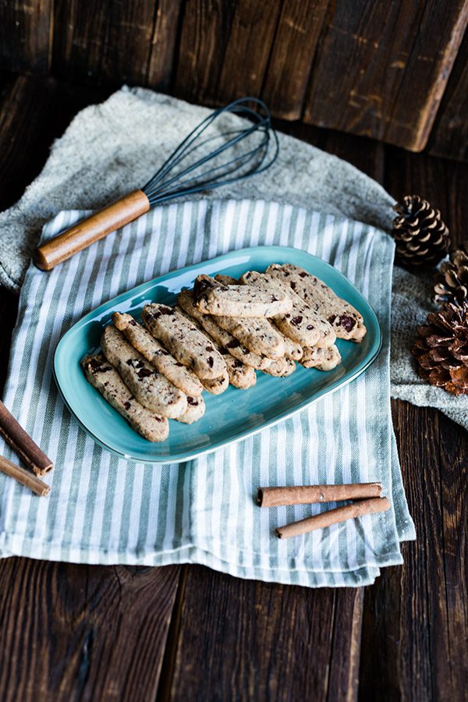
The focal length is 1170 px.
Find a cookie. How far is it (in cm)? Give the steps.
Pixel: (323, 301)
Endpoints: (274, 264), (364, 335)
Apparent span = √((364 - 274)² + (335 - 264)²) = 115 px
Physical span ≈ 8.0 cm
Depth = focal length · physical span / apparent span = 1170 · 8.0 / 115 = 81.4 cm
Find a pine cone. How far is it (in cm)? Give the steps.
Pixel: (419, 233)
Endpoints: (410, 195), (426, 266)
Apparent span = √((426 - 410)² + (266 - 195)²) = 73 px
Physical span ≈ 5.5 cm
Depth = focal length · physical span / apparent span = 1170 · 5.5 / 73 = 88.2 cm
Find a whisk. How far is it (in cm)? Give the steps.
Pixel: (180, 176)
Endpoints: (35, 263), (269, 122)
Apparent span = √((269 - 35)² + (263 - 122)²) = 273 px
Physical span ≈ 21.9 cm
Depth = focal length · physical span / apparent span = 1170 · 21.9 / 273 = 93.9 cm
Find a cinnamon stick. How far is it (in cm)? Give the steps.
Pixel: (316, 494)
Endpoints: (257, 498), (381, 489)
Apparent span = √((381 - 257)² + (498 - 489)²) = 124 px
Physical span ≈ 7.9 cm
Depth = focal length · physical span / apparent span = 1170 · 7.9 / 124 = 74.5 cm
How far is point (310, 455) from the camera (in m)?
0.762
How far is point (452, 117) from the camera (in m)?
1.010
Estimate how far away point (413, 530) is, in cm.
74.6
